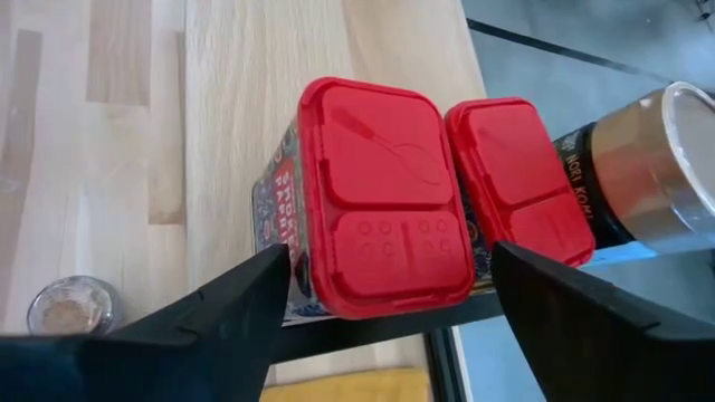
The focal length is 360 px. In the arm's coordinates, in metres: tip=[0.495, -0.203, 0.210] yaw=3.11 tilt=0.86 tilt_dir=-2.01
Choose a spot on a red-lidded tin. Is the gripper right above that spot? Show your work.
Red-lidded tin: at (380, 212)
Going straight down, the gripper lands at: (391, 260)
Offset right in the image ≈ -0.012 m
Offset up in the image ≈ 0.008 m
Image right, in the arm's axes = (cos(yaw), sin(yaw)) = (cos(3.11), sin(3.11)) = (-1.000, 0.032)
Image up, in the arm's axes = (-sin(yaw), cos(yaw)) = (-0.032, -1.000)
Move = offset right × image right + offset up × image up = -0.012 × (-1.000, 0.032) + 0.008 × (-0.032, -1.000) = (0.012, -0.008) m
Goal = tip + move = (0.495, -0.203) + (0.012, -0.008) = (0.507, -0.211) m
Distance to move = √(0.012² + (-0.008)²) = 0.014 m
Lined up (within 0.02 m)? 0.014 < 0.02, so yes
